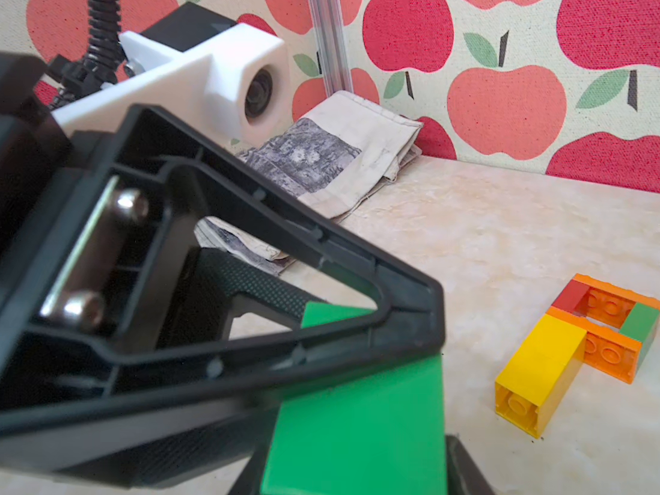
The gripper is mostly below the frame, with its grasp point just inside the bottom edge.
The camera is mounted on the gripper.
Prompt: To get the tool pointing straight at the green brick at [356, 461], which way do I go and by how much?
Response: 0 millimeters right; 11 millimeters up

